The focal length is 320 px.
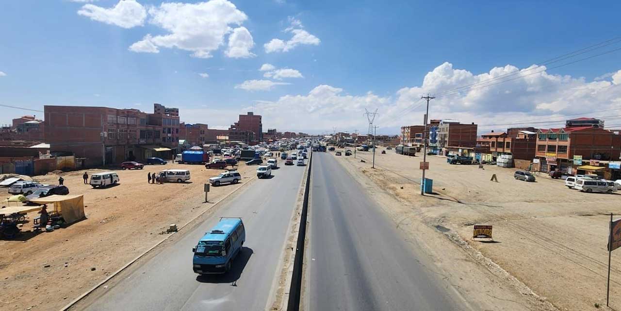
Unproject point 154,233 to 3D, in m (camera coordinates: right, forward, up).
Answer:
(-9.73, 20.11, -4.86)

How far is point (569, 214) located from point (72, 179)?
59.0 metres

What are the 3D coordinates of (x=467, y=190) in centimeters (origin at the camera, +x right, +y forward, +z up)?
(2023, 4153, -447)

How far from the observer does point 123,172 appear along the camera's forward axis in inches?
2099

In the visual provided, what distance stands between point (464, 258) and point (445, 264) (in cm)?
184

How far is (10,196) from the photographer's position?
31.3m

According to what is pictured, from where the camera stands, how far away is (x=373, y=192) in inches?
1521

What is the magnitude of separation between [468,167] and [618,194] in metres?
31.0

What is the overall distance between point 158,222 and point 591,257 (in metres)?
26.9

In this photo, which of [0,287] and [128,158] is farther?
[128,158]

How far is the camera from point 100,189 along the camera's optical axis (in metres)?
37.1

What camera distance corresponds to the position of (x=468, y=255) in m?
17.8

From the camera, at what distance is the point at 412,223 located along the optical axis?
2412cm

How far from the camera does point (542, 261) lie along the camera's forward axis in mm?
16875

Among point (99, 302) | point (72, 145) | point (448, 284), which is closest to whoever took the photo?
point (99, 302)

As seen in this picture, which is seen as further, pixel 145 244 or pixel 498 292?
pixel 145 244

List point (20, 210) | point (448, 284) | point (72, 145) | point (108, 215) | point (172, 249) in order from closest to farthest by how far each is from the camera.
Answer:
1. point (448, 284)
2. point (172, 249)
3. point (20, 210)
4. point (108, 215)
5. point (72, 145)

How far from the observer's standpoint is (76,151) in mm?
60188

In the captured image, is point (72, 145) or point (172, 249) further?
point (72, 145)

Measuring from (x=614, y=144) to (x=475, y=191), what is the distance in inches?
1442

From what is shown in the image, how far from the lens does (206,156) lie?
229 ft

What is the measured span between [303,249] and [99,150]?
5962 cm

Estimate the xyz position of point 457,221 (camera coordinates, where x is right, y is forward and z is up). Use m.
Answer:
(11.59, 25.44, -5.23)
